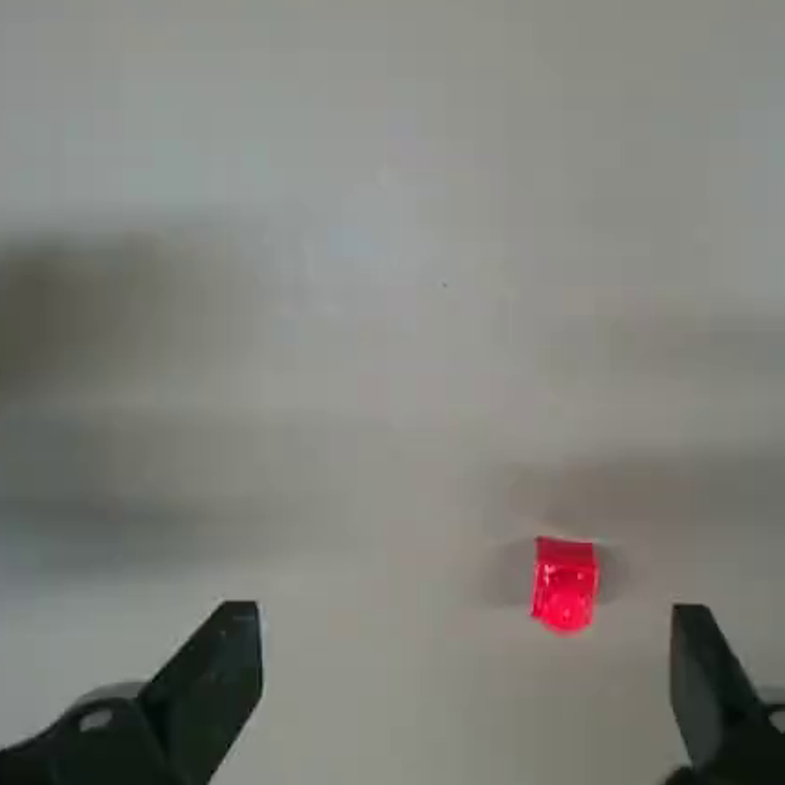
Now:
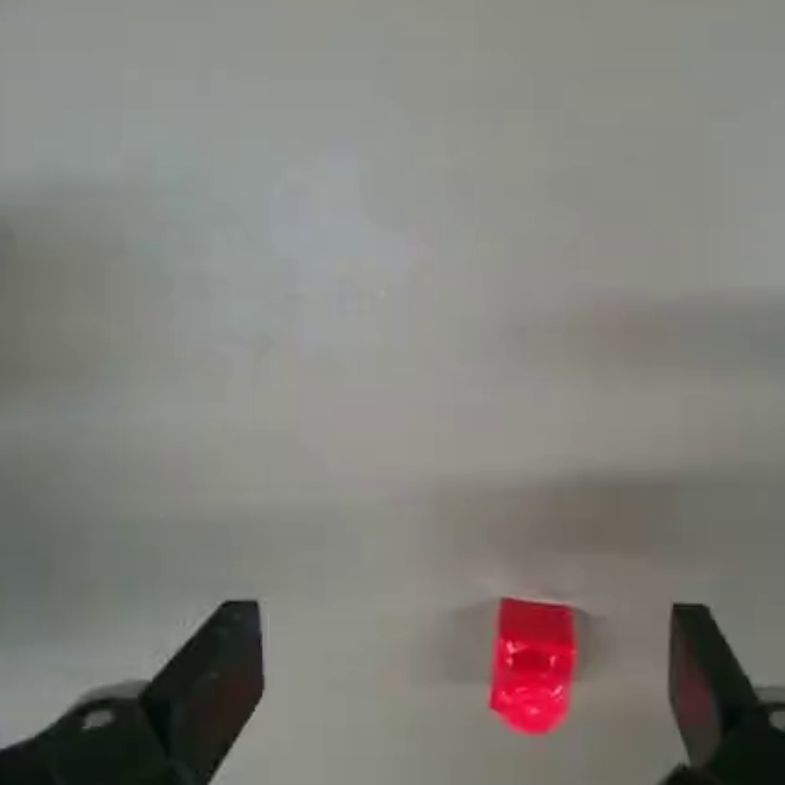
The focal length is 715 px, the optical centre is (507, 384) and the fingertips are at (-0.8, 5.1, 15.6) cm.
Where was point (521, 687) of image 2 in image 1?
[557, 597]
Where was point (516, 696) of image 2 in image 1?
[552, 605]
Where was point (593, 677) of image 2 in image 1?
[613, 601]
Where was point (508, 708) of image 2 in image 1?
[545, 615]
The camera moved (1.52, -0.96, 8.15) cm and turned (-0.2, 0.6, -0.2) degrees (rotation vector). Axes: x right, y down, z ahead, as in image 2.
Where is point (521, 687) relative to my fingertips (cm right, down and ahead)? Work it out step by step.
Match in image 1: (557, 597)
Lens distortion: small
Corrected for the turn = (557, 597) rotated by (0.2, -0.6, 0.2) degrees = (549, 594)
Shift in y = 594 - 687 = -93 px
Pixels from centre = 594 - 384 = 210 px
Depth = (focal length × move down - pixels from centre × move ahead) / shift = (715 × (-0.96) - 210 × 8.15) / (-93) = (-686.4 - 1711.5) / (-93) = -2397.9 / (-93) = 25.8 cm
Right of the camera = (x - centre x) × depth / focal length = (521 - 507) × 25.8 / 715 = 0.5 cm
Down from the camera = (y - centre y) × depth / focal length = (687 - 384) × 25.8 / 715 = 10.9 cm
Offset = (right, down, depth) - fingertips = (0.5, 10.9, 25.8) - (-0.8, 5.1, 15.6) = (1.3, 5.8, 10.2) cm
Would closing now pinch that exact spot? no
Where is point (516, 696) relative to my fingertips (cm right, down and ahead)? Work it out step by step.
Match in image 1: (552, 605)
Lens distortion: small
Corrected for the turn = (552, 605) rotated by (0.2, -0.6, 0.2) degrees = (544, 602)
Shift in y = 602 - 696 = -94 px
Pixels from centre = 602 - 384 = 218 px
Depth = (focal length × move down - pixels from centre × move ahead) / shift = (715 × (-0.96) - 218 × 8.15) / (-94) = (-686.4 - 1776.7) / (-94) = -2463.1 / (-94) = 26.2 cm
Right of the camera = (x - centre x) × depth / focal length = (516 - 507) × 26.2 / 715 = 0.3 cm
Down from the camera = (y - centre y) × depth / focal length = (696 - 384) × 26.2 / 715 = 11.4 cm
Offset = (right, down, depth) - fingertips = (0.3, 11.4, 26.2) - (-0.8, 5.1, 15.6) = (1.1, 6.3, 10.6) cm
Would closing now pinch that exact spot? no
